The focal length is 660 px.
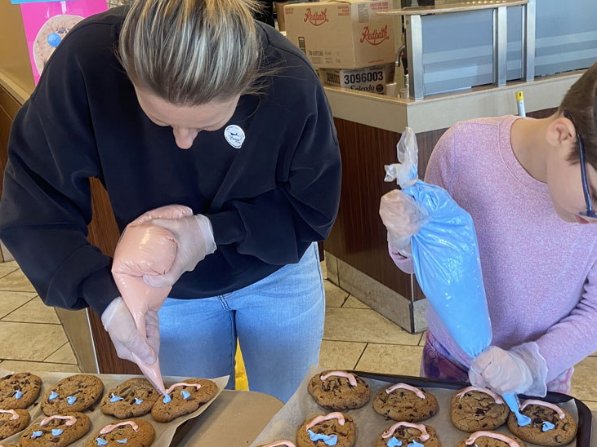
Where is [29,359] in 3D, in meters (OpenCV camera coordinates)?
(-1.15, 0.59, 2.97)

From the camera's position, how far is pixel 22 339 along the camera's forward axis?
10.4ft

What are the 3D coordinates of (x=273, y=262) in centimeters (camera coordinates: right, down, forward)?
(-4, 7, 125)

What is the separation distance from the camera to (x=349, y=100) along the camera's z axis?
2.79 meters

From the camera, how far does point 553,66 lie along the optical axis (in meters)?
2.77

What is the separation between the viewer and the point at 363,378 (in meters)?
1.19

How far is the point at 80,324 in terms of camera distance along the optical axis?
2.25m

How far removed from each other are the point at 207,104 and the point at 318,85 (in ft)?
0.96

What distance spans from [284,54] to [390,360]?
1733 mm

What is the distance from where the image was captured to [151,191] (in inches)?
48.6

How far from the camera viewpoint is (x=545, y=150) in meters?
1.04

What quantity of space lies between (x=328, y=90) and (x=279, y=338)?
1785mm

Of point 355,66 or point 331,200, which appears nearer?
point 331,200

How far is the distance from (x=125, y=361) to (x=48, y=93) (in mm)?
1013

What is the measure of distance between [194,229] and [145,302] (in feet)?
0.48

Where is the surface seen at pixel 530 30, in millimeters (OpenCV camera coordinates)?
(940, -786, 2597)

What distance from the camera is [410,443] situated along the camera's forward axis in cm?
104

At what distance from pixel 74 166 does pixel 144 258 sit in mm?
225

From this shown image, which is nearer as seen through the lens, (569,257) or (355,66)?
(569,257)

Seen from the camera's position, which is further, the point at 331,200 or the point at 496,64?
the point at 496,64

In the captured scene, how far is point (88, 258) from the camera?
1128 millimetres
